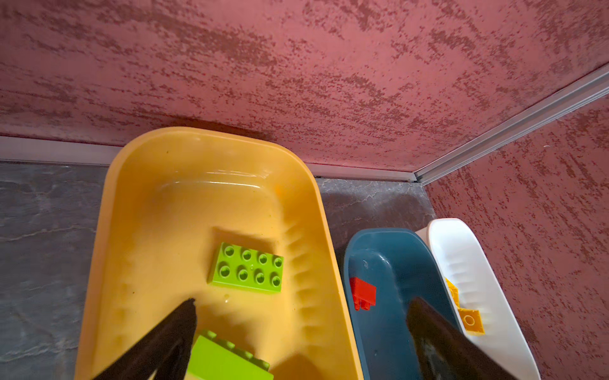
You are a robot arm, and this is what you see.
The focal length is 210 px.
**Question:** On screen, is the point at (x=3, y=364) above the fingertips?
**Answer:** No

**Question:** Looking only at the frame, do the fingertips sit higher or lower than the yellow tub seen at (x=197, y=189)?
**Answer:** Lower

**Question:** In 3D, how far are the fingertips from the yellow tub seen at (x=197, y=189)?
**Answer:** 165mm

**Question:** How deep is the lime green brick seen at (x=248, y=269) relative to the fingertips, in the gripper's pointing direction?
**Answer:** 80mm

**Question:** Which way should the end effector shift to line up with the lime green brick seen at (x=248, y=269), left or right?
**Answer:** Left

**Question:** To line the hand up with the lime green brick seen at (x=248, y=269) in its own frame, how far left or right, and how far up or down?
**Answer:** 46mm to the left; 59mm down

